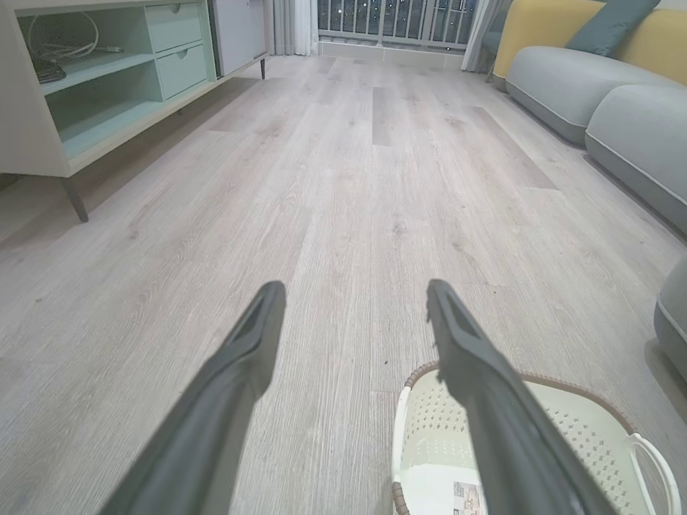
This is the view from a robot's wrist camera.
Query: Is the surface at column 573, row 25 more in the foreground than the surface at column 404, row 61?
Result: yes
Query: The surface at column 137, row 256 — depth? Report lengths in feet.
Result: 3.0 feet
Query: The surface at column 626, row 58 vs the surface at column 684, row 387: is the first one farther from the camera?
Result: yes
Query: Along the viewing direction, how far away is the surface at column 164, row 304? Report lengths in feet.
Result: 2.6 feet
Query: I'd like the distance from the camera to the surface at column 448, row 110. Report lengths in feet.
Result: 7.3 feet
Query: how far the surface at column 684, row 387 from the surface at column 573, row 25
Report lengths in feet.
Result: 9.2 feet
